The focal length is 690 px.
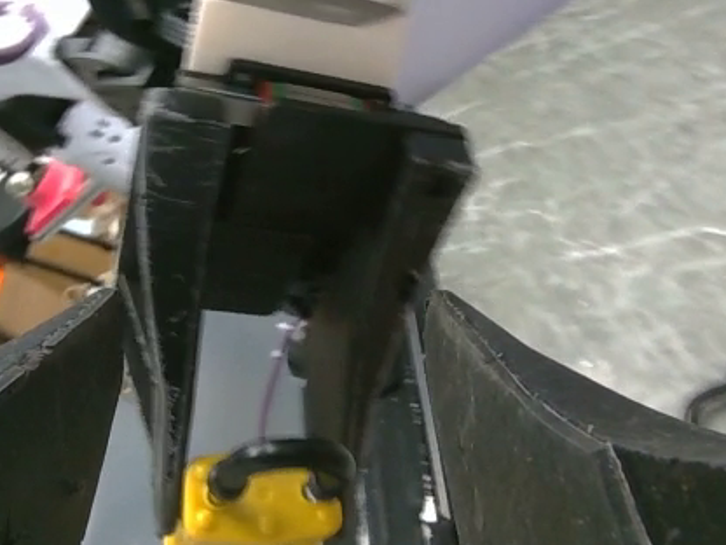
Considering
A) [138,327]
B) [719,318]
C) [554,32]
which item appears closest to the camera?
[138,327]

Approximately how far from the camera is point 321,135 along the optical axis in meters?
0.186

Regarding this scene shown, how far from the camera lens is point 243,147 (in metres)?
0.188

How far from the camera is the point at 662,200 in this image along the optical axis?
1.807 feet

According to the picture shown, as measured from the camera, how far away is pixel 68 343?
108mm

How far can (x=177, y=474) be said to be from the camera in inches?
7.44

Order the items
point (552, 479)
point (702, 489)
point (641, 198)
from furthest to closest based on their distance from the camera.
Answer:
point (641, 198) > point (552, 479) > point (702, 489)

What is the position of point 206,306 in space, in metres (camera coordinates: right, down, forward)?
(-0.056, 0.012, 0.242)

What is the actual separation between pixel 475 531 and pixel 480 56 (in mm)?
773

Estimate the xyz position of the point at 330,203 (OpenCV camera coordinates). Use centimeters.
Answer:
(-1.0, -2.1, 20.7)

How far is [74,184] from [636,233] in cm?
118.2

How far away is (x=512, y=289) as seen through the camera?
0.600 metres

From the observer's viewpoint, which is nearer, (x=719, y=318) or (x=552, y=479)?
(x=552, y=479)

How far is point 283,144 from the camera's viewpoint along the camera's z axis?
18.7 centimetres

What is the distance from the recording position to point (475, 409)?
108 millimetres

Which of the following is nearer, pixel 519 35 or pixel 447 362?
pixel 447 362

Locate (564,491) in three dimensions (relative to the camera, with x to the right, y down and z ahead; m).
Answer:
(0.020, 0.022, 0.073)

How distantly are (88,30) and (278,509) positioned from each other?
9.38 inches

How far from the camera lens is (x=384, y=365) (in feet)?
0.684

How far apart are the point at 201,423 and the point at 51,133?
0.399 meters

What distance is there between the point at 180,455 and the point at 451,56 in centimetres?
71.0

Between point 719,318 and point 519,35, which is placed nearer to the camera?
point 719,318

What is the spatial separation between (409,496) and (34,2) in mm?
443
